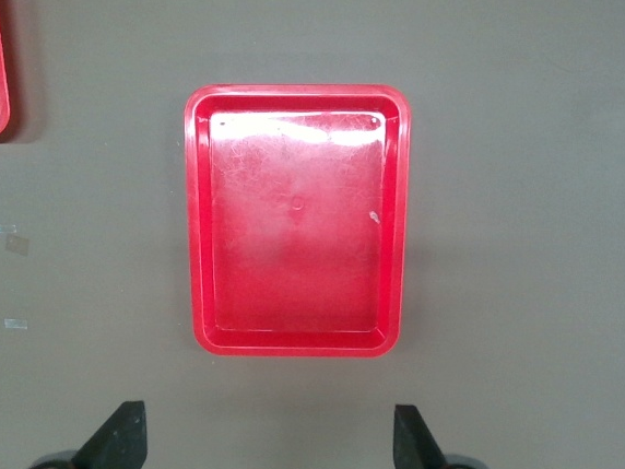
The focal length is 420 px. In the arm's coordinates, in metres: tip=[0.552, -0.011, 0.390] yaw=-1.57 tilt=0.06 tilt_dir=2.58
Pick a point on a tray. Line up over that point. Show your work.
Tray: at (298, 92)
Where the gripper would land: (300, 256)
Error right in the image: about 0.002 m
Error up in the image: about 0.196 m
Image right, in the arm's axes = (cos(yaw), sin(yaw)) = (cos(-1.57), sin(-1.57)) = (0.001, -1.000)
Image up, in the arm's axes = (-sin(yaw), cos(yaw)) = (1.000, 0.001)
Move = error right * image right + error up * image up = 0.002 * (0.001, -1.000) + 0.196 * (1.000, 0.001) = (0.196, -0.002) m
New position = tip + move = (0.552, -0.011) + (0.196, -0.002) = (0.748, -0.013) m
Length of the move = sqrt(0.196^2 + (-0.002)^2) = 0.196 m
Lined up already (within 0.02 m)? 0.196 >= 0.02, so no
